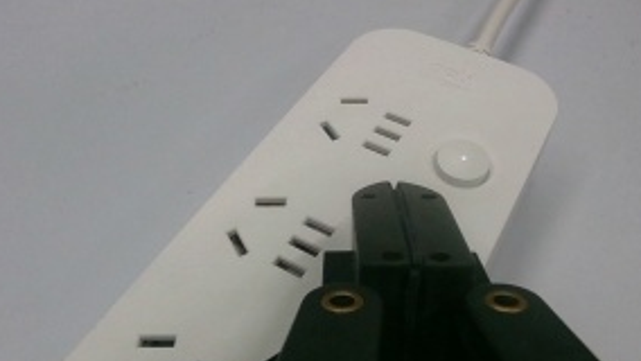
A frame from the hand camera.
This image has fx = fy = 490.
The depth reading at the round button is 0.13 metres.
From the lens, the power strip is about 0.14 metres away.
